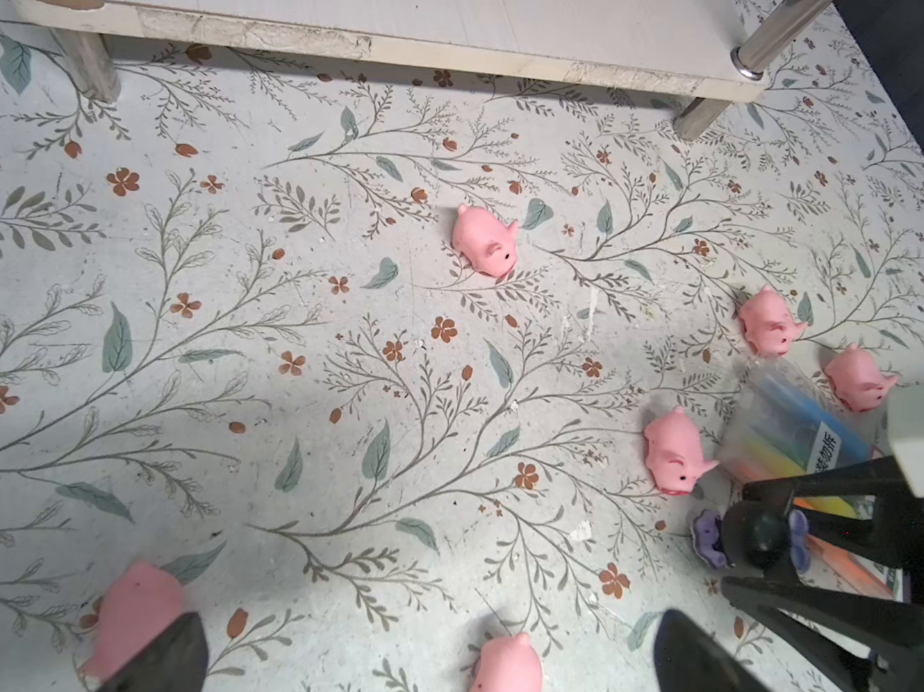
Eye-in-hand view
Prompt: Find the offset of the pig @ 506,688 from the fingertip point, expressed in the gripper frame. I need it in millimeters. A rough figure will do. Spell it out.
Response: Thirty-six millimetres right / one hundred twenty-seven millimetres down / sixty-eight millimetres forward

